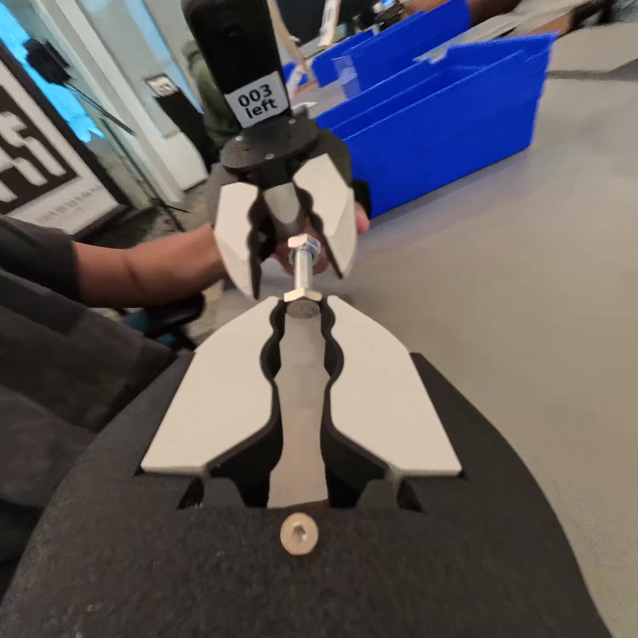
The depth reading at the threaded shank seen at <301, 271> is 14.5 cm.
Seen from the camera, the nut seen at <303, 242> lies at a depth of 15.1 cm.
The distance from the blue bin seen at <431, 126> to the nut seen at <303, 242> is 28.1 cm.
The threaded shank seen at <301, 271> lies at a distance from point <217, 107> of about 218.1 cm.
